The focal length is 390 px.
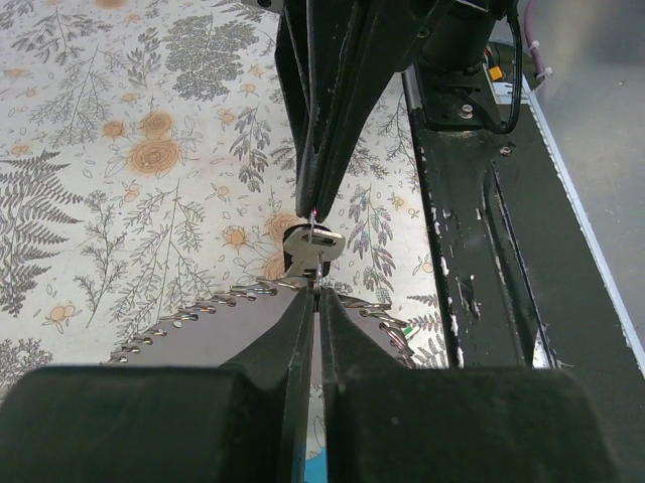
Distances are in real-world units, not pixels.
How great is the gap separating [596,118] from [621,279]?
180mm

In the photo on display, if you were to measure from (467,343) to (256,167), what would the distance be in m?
0.220

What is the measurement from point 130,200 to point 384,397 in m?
0.334

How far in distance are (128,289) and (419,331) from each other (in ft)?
0.682

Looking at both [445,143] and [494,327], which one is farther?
[445,143]

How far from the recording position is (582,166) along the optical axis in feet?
1.137

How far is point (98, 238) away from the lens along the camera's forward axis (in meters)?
0.300

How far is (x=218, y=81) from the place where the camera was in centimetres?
40.0

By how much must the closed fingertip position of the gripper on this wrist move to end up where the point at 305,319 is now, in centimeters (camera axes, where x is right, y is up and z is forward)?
(-0.2, -0.2, -3.9)

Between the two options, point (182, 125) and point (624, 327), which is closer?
point (624, 327)

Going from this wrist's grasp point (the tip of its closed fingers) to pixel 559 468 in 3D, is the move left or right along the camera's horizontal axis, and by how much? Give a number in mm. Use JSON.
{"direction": "right", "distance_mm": 22}

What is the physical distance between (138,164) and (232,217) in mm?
105

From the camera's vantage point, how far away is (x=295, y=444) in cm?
6.2

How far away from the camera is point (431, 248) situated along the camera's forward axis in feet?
1.007

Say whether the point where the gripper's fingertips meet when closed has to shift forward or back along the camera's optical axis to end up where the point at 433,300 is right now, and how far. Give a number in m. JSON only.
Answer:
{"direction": "forward", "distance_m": 0.131}

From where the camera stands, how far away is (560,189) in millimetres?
330

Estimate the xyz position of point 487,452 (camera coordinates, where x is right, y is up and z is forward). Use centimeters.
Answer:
(1.3, -1.6, 3.0)

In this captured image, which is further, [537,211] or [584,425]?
[537,211]

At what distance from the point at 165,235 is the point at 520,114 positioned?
34.3 centimetres

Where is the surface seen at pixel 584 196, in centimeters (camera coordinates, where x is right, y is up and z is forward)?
(22.0, 4.2, 32.9)

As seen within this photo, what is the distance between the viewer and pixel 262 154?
0.349 meters

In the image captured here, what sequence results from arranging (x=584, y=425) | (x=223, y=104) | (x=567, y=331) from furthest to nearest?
(x=223, y=104), (x=567, y=331), (x=584, y=425)

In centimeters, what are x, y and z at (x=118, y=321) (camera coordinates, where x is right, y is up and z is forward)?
(-14.2, -5.1, 26.7)

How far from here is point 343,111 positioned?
127 mm

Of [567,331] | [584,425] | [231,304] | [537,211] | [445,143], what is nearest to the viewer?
[584,425]

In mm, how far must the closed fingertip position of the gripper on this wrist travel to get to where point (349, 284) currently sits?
139

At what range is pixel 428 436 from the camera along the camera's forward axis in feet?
0.101
